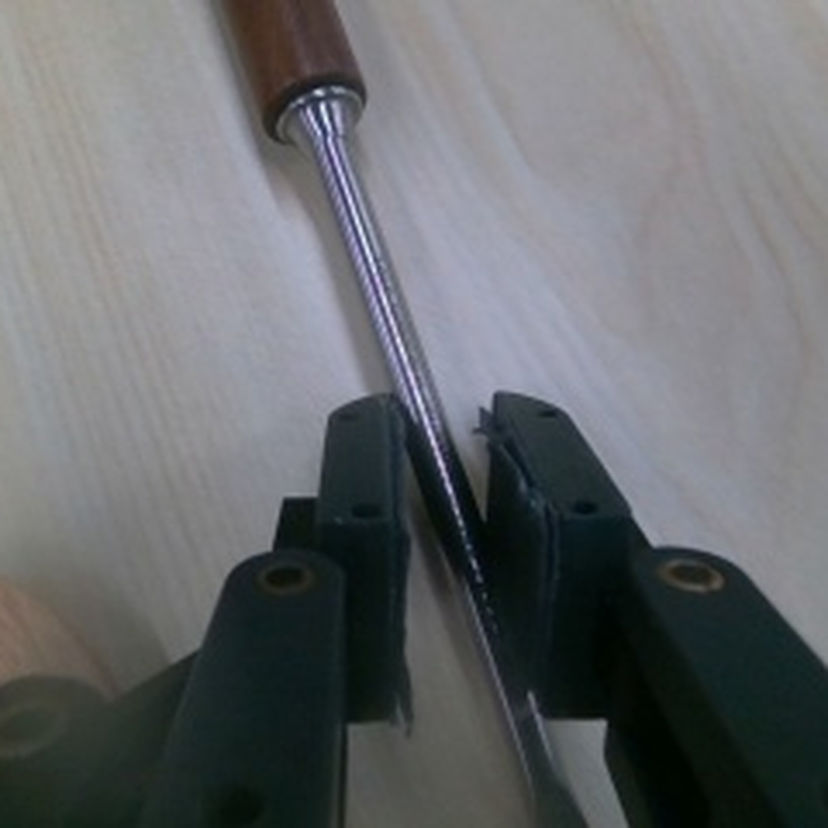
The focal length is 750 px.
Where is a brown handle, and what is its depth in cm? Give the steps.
Location: (288, 43)
Endpoints: (246, 72), (343, 36)
Size in the image = sqrt((343 - 246)^2 + (72 - 36)^2) = 103 px
True size ≈ 1.4 cm
Distance from the camera = focal length * true size / size in the image = 750 * 1.4 / 103 = 10.2 cm
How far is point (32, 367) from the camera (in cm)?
11.8
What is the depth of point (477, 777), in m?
0.103
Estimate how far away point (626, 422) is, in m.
0.117
